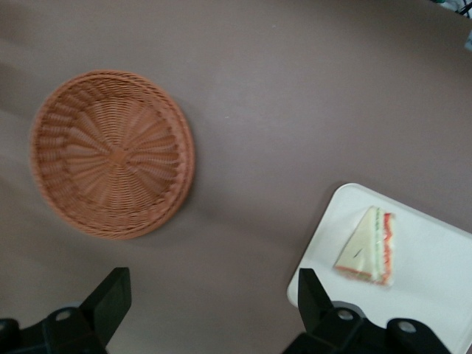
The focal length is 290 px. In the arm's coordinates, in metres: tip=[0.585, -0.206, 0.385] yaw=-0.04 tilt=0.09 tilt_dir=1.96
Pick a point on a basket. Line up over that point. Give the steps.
Basket: pixel (113, 154)
Spot straight below the gripper: (238, 190)
Gap right in the picture ~ -0.231 m
Gap up in the picture ~ 0.072 m
Picture right, in the arm's axes = (cos(yaw), sin(yaw)) = (cos(-0.04), sin(-0.04)) = (0.999, -0.040)
Picture up, in the arm's axes = (-sin(yaw), cos(yaw)) = (0.040, 0.999)
Move = gap right * picture right + gap up * picture up = -0.231 * (0.999, -0.040) + 0.072 * (0.040, 0.999) = (-0.228, 0.081) m
Goal = tip + move = (0.585, -0.206) + (-0.228, 0.081) = (0.357, -0.125) m
Distance to move = sqrt((-0.228)**2 + 0.081**2) = 0.242 m
Lined up to begin with (within 0.02 m)? 0.242 >= 0.02, so no
